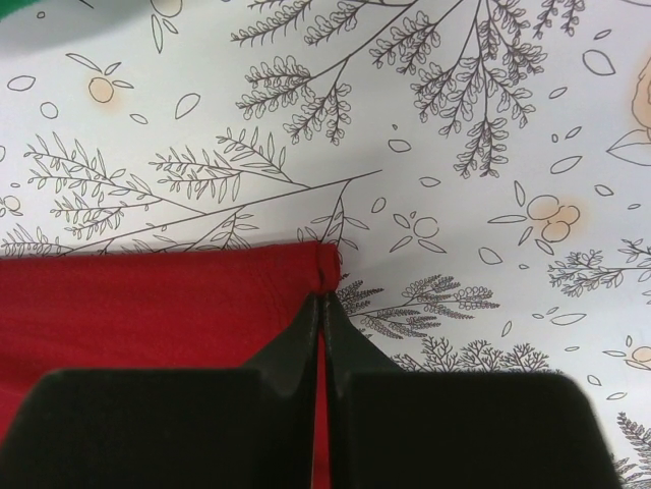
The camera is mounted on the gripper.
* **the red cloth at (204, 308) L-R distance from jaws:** Left 0.047m
